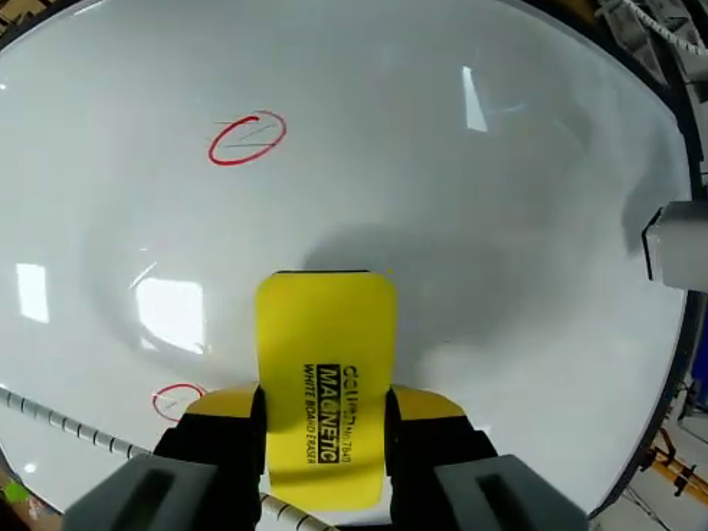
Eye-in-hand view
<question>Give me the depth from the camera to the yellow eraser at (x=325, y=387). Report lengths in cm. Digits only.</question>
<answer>9.8</answer>
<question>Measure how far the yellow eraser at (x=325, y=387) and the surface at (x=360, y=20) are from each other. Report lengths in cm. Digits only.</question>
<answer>19.0</answer>
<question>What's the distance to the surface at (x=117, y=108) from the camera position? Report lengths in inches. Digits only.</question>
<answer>4.9</answer>
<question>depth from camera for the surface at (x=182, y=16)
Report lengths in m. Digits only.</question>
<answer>0.122</answer>
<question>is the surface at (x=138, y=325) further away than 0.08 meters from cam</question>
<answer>Yes.</answer>
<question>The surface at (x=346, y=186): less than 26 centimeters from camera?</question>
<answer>Yes.</answer>
